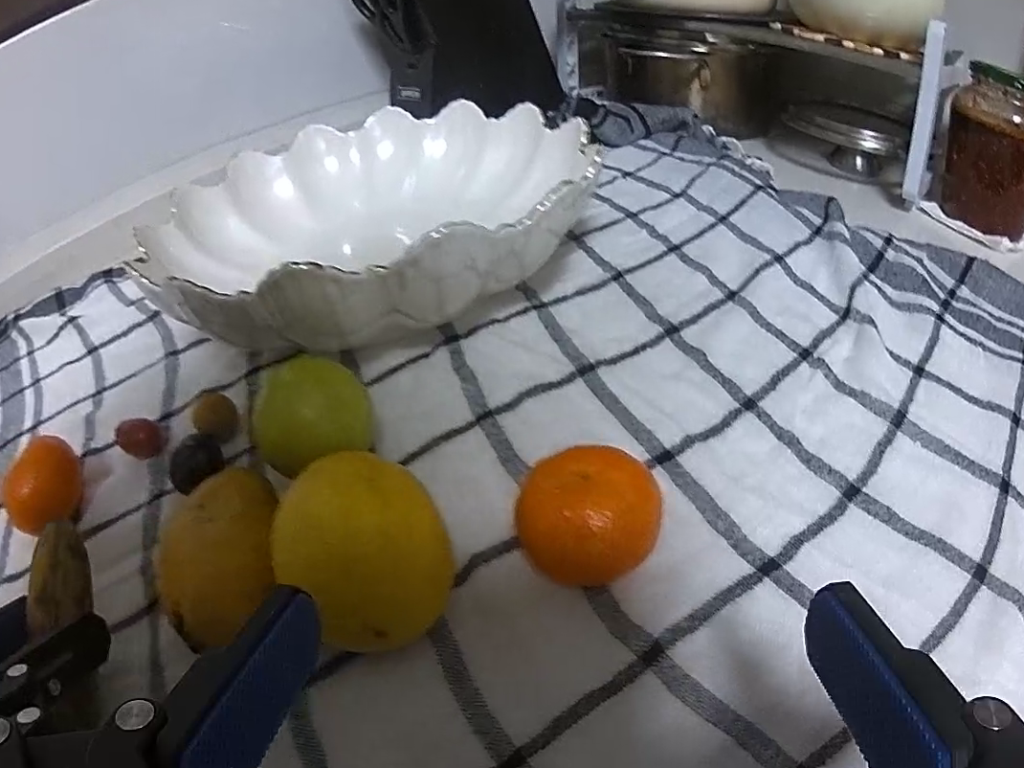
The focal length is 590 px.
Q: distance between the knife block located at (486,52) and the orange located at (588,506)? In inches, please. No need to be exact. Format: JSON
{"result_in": 18}

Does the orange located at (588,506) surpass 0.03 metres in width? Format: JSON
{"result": true}

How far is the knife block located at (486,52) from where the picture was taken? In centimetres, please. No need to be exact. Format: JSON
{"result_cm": 45}

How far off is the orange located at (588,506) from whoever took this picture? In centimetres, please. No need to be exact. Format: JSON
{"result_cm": 17}

